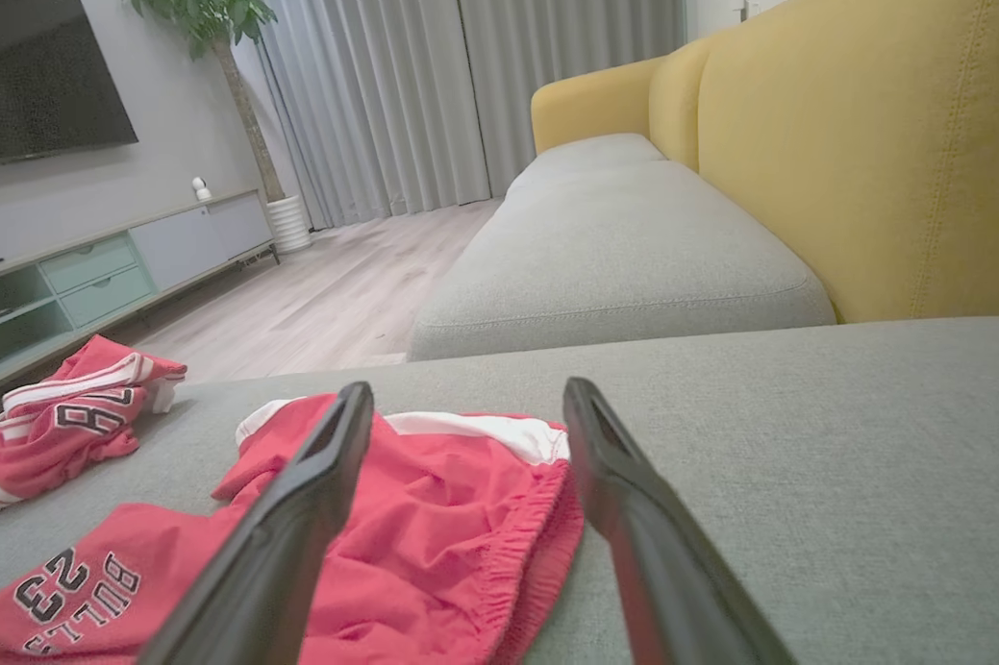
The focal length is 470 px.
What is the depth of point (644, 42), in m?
3.150
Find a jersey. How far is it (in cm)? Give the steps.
Position in the image: (56, 425)
Opposite edges: (9, 391), (68, 481)
Size in the image = √((68 − 9)² + (481 − 391)²) = 108 px
Real size ≈ 10.0 cm
Distance = focal length × real size / size in the image = 470 × 10.0 / 108 = 43.5 cm
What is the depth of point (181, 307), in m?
2.687
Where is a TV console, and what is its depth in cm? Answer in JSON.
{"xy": [37, 291], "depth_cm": 188.2}
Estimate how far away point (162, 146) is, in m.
2.826
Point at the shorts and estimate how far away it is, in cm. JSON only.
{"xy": [423, 540], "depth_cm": 22.5}
